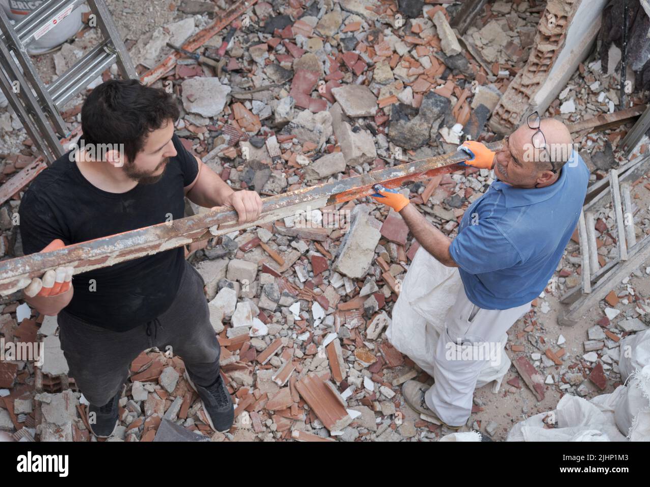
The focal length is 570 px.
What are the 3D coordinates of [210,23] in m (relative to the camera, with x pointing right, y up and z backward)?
(-1.22, 2.33, -6.07)

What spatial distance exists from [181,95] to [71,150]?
2.91m

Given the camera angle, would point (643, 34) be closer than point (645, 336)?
No

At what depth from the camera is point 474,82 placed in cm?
603

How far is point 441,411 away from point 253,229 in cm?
221

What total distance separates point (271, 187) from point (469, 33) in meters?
2.96

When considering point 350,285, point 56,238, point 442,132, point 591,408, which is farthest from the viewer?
point 442,132

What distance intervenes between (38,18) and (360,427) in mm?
3760

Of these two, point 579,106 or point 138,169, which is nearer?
point 138,169

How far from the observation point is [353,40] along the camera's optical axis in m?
6.20

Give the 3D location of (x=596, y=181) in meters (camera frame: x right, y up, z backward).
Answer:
(2.59, 0.59, -5.48)

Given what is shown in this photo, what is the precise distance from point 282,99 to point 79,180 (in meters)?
3.21

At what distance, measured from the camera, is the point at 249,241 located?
199 inches

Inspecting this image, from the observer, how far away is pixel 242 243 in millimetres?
5024

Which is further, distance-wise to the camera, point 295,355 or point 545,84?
point 545,84

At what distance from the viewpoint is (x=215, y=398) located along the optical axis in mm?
4130

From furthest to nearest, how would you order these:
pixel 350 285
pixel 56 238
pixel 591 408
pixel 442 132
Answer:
pixel 442 132, pixel 350 285, pixel 591 408, pixel 56 238

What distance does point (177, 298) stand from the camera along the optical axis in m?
3.44

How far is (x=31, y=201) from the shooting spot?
2.71m

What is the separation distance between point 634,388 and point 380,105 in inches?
136

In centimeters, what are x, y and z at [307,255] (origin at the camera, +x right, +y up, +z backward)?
(-15, -11, -506)

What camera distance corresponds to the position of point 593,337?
4.88 meters
